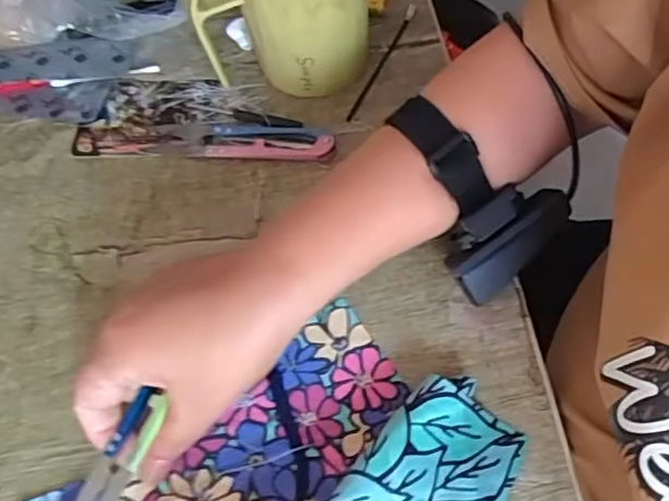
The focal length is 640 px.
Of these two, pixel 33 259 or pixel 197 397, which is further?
pixel 33 259

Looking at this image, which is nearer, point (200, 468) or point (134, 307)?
point (134, 307)

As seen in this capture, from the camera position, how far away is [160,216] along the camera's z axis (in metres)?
0.395

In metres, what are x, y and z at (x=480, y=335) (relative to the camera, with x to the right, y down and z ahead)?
(0.079, 0.045, 0.341)

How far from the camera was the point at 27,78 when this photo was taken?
0.440 metres

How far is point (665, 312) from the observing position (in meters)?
0.205

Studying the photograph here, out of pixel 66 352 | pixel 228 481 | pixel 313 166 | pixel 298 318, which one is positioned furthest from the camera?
pixel 313 166

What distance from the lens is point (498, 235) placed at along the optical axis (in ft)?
1.026

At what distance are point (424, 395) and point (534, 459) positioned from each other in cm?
6.3

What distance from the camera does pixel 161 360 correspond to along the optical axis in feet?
0.957

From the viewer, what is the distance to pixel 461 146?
11.73 inches

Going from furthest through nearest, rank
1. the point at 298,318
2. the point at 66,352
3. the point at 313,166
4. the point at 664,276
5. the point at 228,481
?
the point at 313,166 → the point at 66,352 → the point at 228,481 → the point at 298,318 → the point at 664,276

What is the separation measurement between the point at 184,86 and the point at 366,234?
211 mm

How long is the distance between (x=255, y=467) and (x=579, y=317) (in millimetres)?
192

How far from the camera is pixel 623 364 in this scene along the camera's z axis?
224mm

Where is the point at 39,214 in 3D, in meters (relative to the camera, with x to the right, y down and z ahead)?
(-0.172, -0.023, 0.406)

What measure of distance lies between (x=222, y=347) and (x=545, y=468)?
0.164 meters

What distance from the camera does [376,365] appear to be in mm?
340

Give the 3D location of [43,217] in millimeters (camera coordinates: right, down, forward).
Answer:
(-169, -21, 404)

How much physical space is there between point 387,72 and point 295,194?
0.369 ft

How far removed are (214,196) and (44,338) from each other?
0.380 ft

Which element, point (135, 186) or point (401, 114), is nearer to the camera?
point (401, 114)

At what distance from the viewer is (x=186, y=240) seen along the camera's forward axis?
0.386 meters
